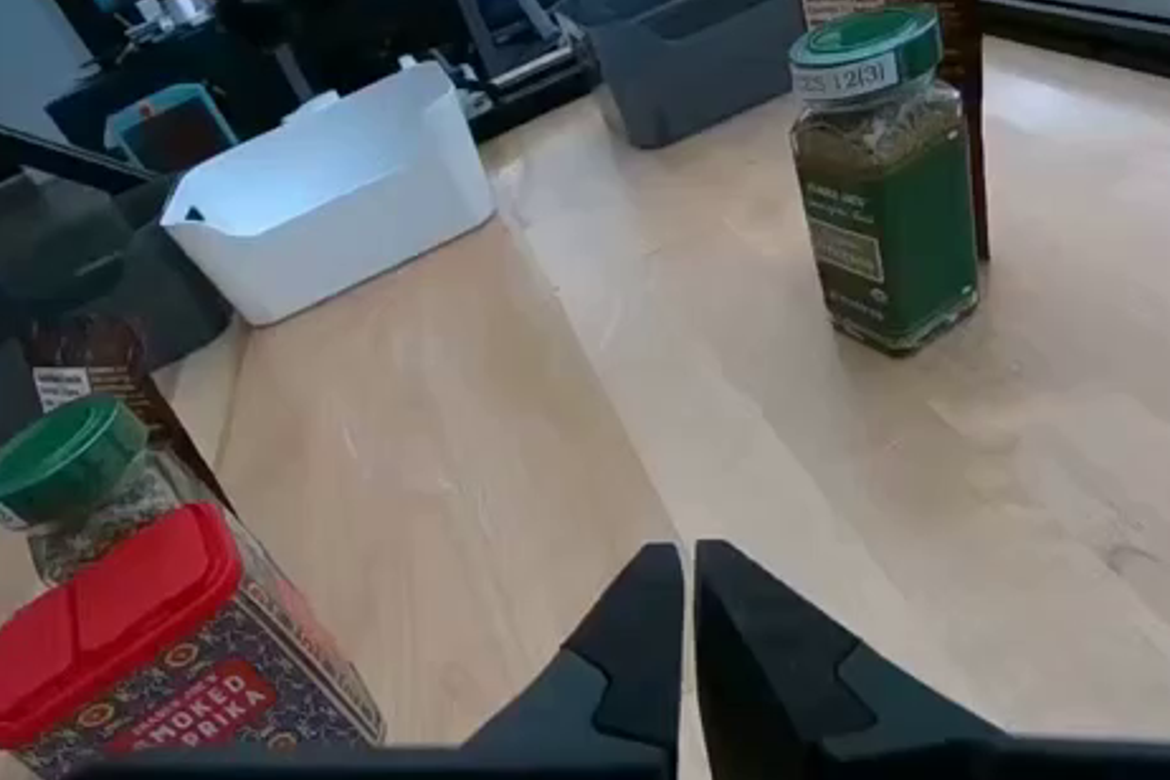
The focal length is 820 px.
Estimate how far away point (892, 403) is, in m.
0.277
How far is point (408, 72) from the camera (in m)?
0.577
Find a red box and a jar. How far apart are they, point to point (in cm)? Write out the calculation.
Red box: pixel (170, 662), depth ~ 19.4 cm
Jar: pixel (882, 176), depth ~ 23.8 cm
Difference across the image ~ 22.5 cm
Depth difference = 23.8 - 19.4 = 4.4 cm
Total distance = sqrt(difference across the image**2 + depth difference**2) = sqrt(22.5**2 + 4.4**2) = 22.9 cm
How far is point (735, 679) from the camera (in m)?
0.078
